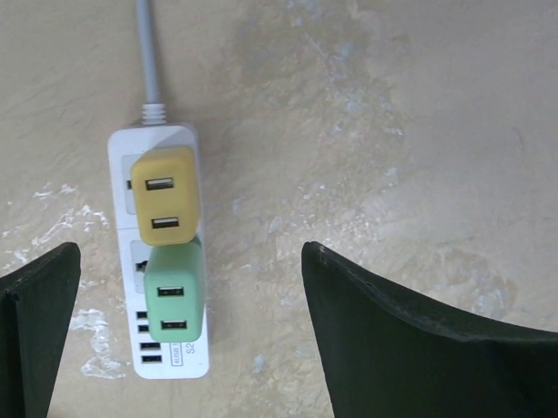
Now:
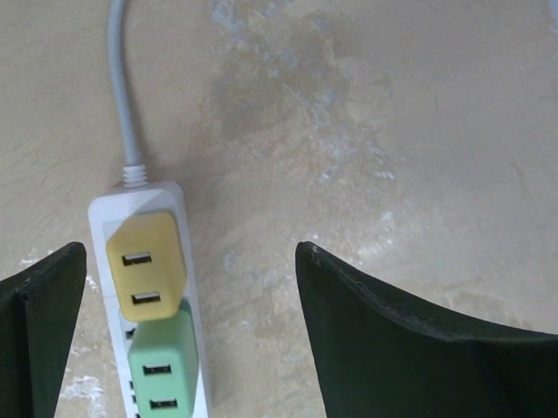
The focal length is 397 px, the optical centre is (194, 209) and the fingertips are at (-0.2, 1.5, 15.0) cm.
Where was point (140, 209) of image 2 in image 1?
[160, 144]
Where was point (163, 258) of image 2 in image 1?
[184, 185]
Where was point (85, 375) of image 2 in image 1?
[90, 308]
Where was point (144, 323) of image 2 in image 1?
[161, 247]
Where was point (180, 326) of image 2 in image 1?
[194, 254]
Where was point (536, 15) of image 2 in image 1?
out of view
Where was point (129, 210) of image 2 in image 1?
[149, 145]
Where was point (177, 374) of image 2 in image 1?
[189, 297]
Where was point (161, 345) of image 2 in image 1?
[176, 269]
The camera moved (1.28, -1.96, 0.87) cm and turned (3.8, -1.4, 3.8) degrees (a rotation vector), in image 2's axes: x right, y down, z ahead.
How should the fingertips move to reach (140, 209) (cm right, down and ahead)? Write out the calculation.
Same point in image 1: (160, 144)
Lens distortion: small
Without the rotation = (160, 144) rotated by (-3.8, 1.4, -3.8) degrees = (167, 173)
Parallax in y = 173 − 209 = -36 px
Pixels from centre = 173 − 209 = -36 px
Depth = (focal length × move down − pixels from centre × move ahead) ÷ parallax = (397 × (-1.96) − (-36) × 0.87) ÷ (-36) = (-778.12 − (-31.32)) ÷ (-36) = -746.8 ÷ (-36) = 20.7 cm
Right of the camera = (x − centre x) × depth ÷ focal length = (140 − 194) × 20.7 ÷ 397 = -2.8 cm
Down from the camera = (y − centre y) × depth ÷ focal length = (209 − 209) × 20.7 ÷ 397 = 0.0 cm
Offset = (right, down, depth) − fingertips = (-2.8, 0.0, 20.7) − (-0.2, 1.5, 15.0) = (-2.6, -1.5, 5.7) cm
Between the fingers? no
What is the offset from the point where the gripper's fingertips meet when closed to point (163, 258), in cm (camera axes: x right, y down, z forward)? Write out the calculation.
Same point in image 1: (184, 185)
Lens distortion: small
Without the rotation = (184, 185) rotated by (-3.8, 1.4, -3.8) degrees = (193, 212)
Parallax in y = 212 − 258 = -46 px
Pixels from centre = 212 − 209 = 3 px
Depth = (focal length × move down − pixels from centre × move ahead) ÷ parallax = (397 × (-1.96) − 3 × 0.87) ÷ (-46) = (-778.12 − 2.61) ÷ (-46) = -780.73 ÷ (-46) = 17.0 cm
Right of the camera = (x − centre x) × depth ÷ focal length = (163 − 194) × 17.0 ÷ 397 = -1.3 cm
Down from the camera = (y − centre y) × depth ÷ focal length = (258 − 209) × 17.0 ÷ 397 = 2.1 cm
Offset = (right, down, depth) − fingertips = (-1.3, 2.1, 17.0) − (-0.2, 1.5, 15.0) = (-1.1, 0.6, 2.0) cm
Between the fingers? no
